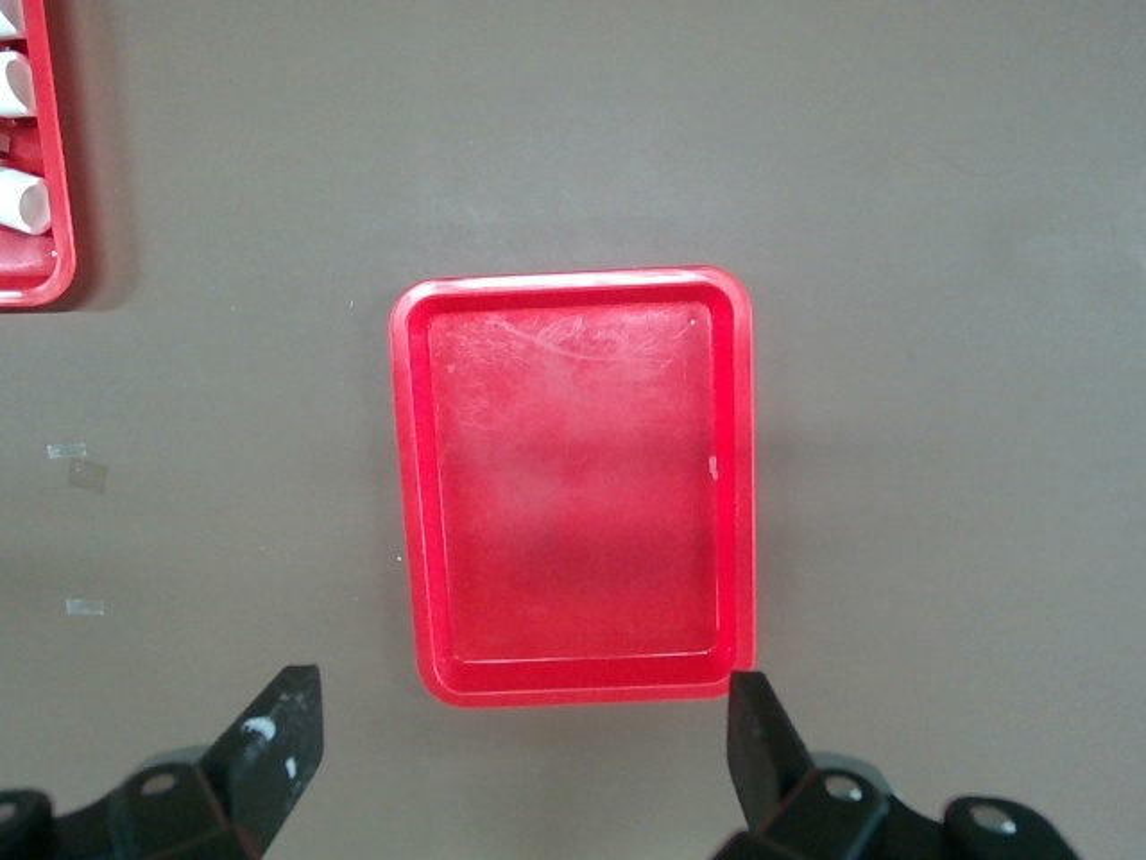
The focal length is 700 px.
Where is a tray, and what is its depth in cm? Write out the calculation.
Pixel: (573, 484)
Edge pixels: (567, 275), (590, 700)
Size in pixels = √((590 - 567)² + (700 - 275)²) = 426 px
True size ≈ 33.3 cm
Distance from the camera = focal length · true size / size in pixels = 700 · 33.3 / 426 = 54.7 cm
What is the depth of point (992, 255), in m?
0.53
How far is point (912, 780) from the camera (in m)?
0.59
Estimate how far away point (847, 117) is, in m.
0.51
